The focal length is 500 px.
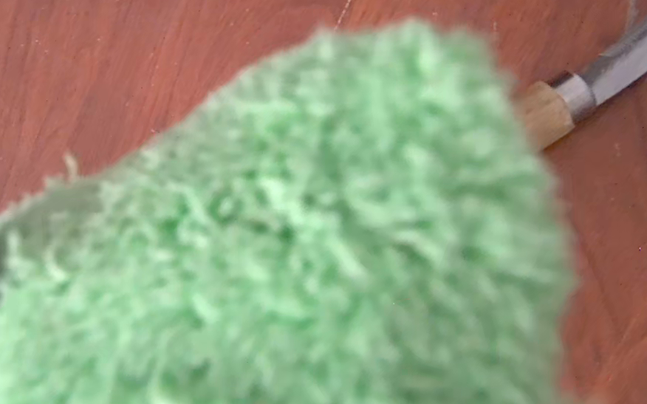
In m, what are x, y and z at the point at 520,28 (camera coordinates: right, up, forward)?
(0.073, 0.063, 0.223)

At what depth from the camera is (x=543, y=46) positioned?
0.720 ft

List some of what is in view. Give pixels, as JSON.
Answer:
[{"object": "rag", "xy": [252, 371]}]

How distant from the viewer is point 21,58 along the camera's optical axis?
314 mm

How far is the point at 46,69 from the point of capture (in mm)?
305

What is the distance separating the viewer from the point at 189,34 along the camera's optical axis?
272 mm

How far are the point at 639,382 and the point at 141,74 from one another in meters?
0.26

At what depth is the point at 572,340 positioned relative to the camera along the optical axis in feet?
0.66

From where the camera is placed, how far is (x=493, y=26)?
22.6 cm

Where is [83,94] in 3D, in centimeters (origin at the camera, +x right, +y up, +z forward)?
(-15.1, 6.4, 29.2)

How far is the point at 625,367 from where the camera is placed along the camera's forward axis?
0.646ft

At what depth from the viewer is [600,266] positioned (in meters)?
0.20

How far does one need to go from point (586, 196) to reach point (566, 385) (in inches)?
2.53

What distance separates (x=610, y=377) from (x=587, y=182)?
2.53 inches

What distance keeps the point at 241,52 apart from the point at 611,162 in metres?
0.16
